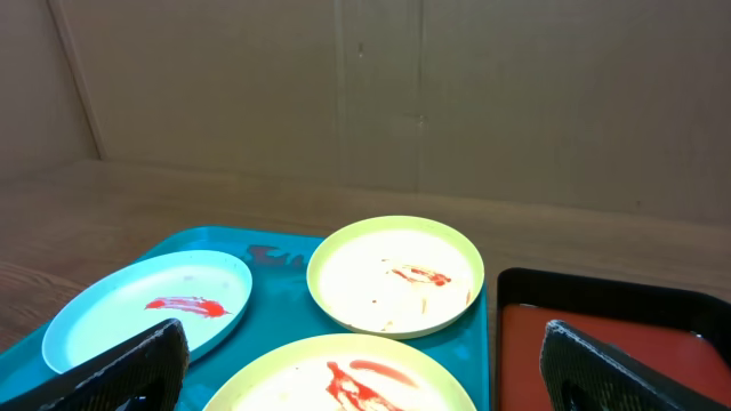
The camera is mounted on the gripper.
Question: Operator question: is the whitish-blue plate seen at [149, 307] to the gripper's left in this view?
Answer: Yes.

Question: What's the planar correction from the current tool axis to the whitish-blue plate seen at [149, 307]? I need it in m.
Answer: Move 0.228 meters left and 0.192 meters down.

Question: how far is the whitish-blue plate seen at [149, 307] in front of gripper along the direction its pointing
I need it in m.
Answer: About 0.236 meters, forward only.

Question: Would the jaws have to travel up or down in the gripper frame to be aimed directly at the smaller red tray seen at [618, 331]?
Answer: Shift down.

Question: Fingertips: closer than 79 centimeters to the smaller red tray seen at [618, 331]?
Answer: Yes.

